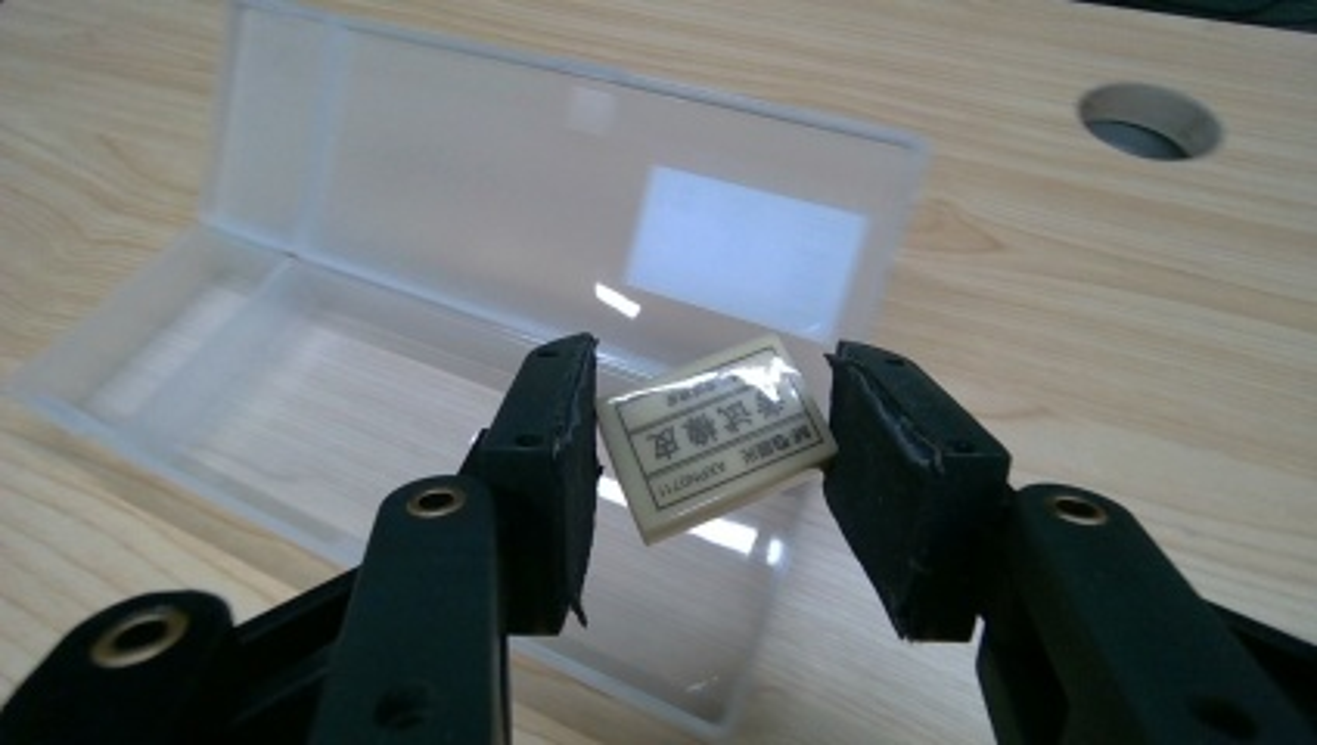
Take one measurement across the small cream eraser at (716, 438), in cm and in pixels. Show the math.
Physical span ~ 2.3 cm
Opposite edges: (686, 366), (742, 501)
Apparent span = sqrt((742 - 686)**2 + (501 - 366)**2) = 146 px
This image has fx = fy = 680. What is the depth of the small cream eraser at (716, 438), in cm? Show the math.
Depth = focal length * physical span / apparent span = 680 * 2.3 / 146 = 10.7 cm
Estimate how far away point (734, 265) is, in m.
0.17
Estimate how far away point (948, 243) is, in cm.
22.6
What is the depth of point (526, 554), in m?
0.08
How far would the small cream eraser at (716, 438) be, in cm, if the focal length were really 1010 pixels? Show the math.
Depth = focal length * physical span / apparent span = 1010 * 2.3 / 146 = 15.9 cm
